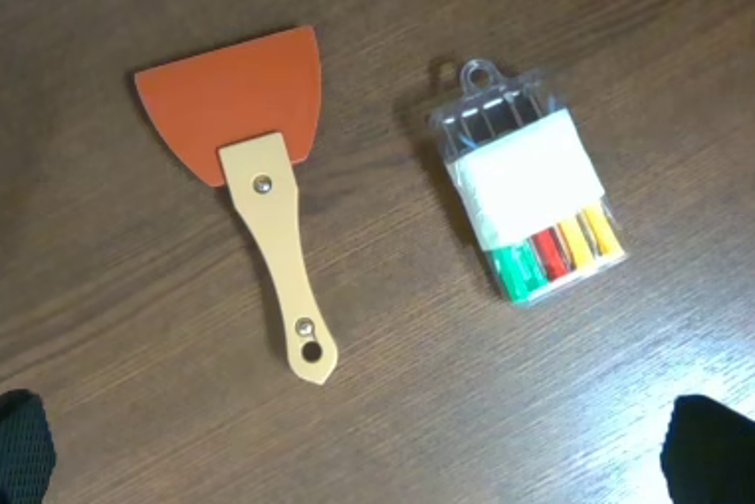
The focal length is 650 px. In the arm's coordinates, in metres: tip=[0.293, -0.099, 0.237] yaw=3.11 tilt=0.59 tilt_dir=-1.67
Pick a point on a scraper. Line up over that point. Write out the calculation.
Scraper: at (230, 100)
Spot straight below the gripper: (329, 332)
Error right in the picture: about -0.054 m
Error up in the picture: about 0.120 m
Picture right, in the arm's axes = (cos(yaw), sin(yaw)) = (cos(3.11), sin(3.11)) = (-1.000, 0.032)
Picture up, in the arm's axes = (-sin(yaw), cos(yaw)) = (-0.032, -1.000)
Move = error right * picture right + error up * picture up = -0.054 * (-1.000, 0.032) + 0.120 * (-0.032, -1.000) = (0.050, -0.122) m
Target = tip + move = (0.293, -0.099) + (0.050, -0.122) = (0.343, -0.221) m
Length of the move = sqrt(0.050^2 + (-0.122)^2) = 0.132 m
Lined up to begin with (within 0.02 m)? 0.132 >= 0.02, so no
